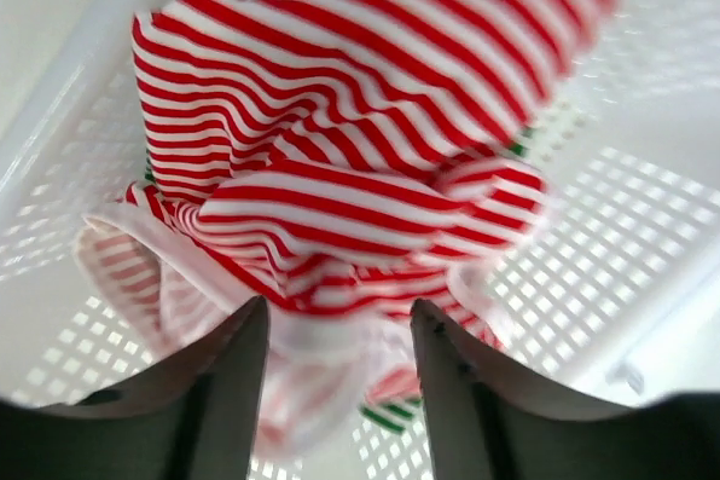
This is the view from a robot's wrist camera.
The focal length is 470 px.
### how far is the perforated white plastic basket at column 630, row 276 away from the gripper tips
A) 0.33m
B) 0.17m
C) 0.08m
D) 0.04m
B)

